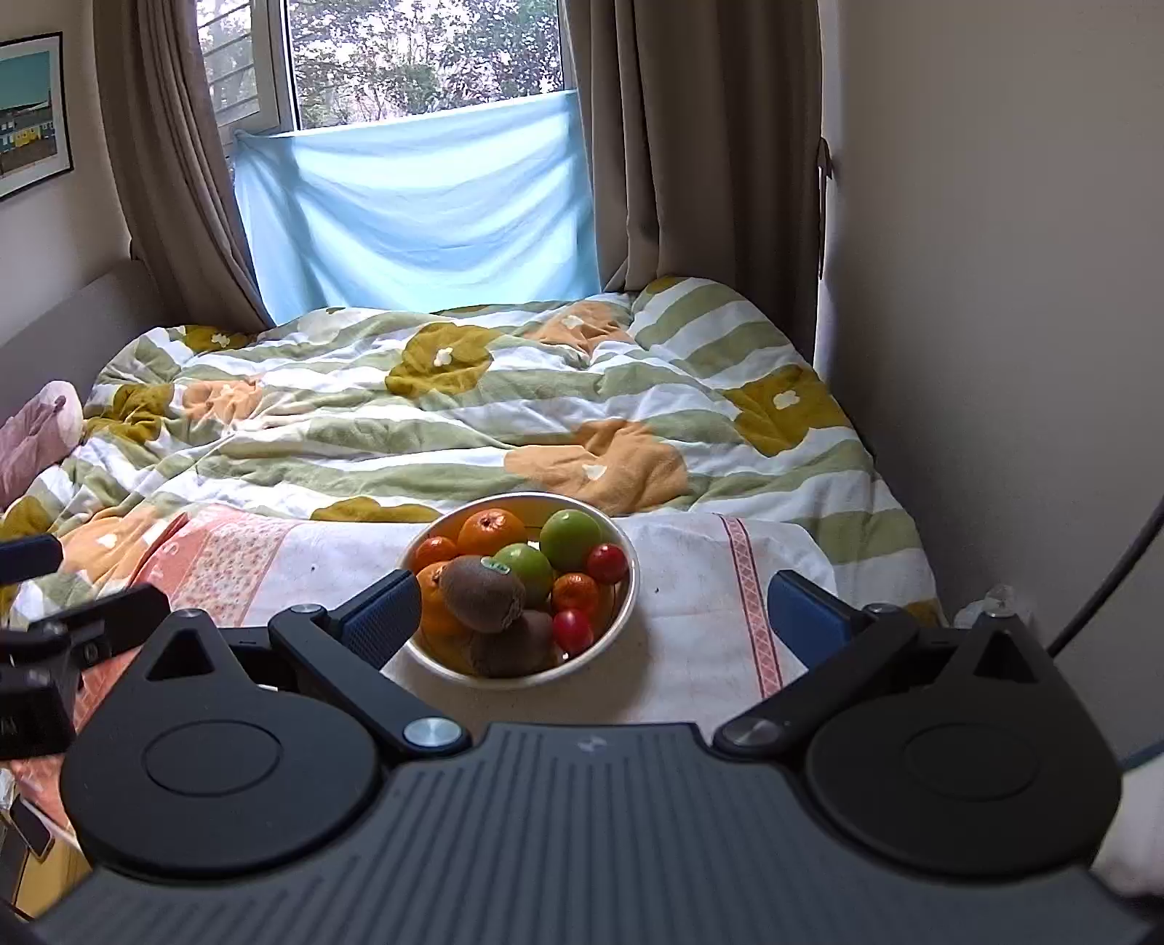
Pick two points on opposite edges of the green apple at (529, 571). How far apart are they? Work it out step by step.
Actual span ≈ 4.8 cm
Endpoints: (510, 544), (547, 596)
Apparent span = √((547 − 510)² + (596 − 544)²) = 64 px
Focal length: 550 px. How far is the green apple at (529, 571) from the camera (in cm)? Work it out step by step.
Distance = focal length × actual span / apparent span = 550 × 4.8 / 64 = 41.2 cm
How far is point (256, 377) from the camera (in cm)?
117.6
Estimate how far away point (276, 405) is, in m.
1.073
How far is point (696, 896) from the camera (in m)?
0.034
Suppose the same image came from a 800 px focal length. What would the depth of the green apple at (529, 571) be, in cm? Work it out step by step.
Distance = focal length × actual span / apparent span = 800 × 4.8 / 64 = 60.0 cm
